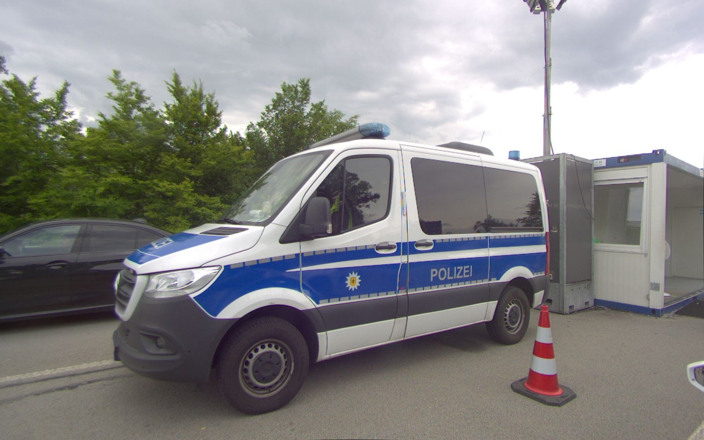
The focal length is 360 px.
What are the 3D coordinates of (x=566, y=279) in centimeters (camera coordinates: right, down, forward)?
(372, 97, 635)

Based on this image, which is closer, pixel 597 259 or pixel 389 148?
pixel 389 148

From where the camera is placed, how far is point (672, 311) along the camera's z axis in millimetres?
6296

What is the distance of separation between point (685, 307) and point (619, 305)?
51.2 inches

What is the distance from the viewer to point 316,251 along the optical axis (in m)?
3.04

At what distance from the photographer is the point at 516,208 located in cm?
478

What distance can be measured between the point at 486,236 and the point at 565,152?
125 inches

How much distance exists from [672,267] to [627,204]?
6.97 ft

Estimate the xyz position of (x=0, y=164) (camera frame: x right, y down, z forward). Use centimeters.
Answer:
(-1279, -202, 1302)

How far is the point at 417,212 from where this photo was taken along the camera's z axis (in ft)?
12.1

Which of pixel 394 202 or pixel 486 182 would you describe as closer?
pixel 394 202

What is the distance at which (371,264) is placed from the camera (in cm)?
332

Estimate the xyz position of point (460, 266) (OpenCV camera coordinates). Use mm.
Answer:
(1182, 472, 4039)

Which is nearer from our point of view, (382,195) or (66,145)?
(382,195)

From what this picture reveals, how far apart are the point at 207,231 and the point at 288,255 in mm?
670

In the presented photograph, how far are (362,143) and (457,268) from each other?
1752 millimetres

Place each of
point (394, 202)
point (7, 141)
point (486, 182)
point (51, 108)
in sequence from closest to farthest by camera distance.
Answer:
1. point (394, 202)
2. point (486, 182)
3. point (7, 141)
4. point (51, 108)

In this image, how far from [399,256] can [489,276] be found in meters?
1.51

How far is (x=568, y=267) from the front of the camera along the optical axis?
6.64 m

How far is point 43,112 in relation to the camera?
14.1 metres

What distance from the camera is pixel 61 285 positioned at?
4790 mm

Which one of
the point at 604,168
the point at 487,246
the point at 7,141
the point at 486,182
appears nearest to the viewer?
the point at 487,246

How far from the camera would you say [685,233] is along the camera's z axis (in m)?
10.5
